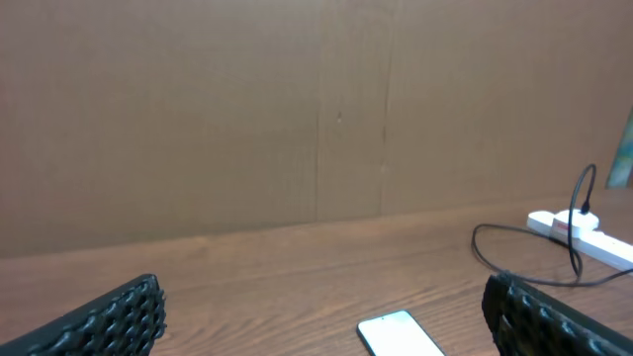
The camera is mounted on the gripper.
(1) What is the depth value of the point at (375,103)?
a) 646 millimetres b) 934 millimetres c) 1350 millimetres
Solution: a
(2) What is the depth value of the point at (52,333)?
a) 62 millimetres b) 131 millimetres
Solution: a
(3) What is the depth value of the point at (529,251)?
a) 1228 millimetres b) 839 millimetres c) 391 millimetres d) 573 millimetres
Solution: d
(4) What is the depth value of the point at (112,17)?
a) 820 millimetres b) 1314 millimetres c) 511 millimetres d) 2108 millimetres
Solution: c
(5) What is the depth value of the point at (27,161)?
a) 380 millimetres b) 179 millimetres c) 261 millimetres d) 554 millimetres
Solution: d
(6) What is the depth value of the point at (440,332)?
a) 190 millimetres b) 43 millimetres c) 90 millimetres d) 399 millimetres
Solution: d
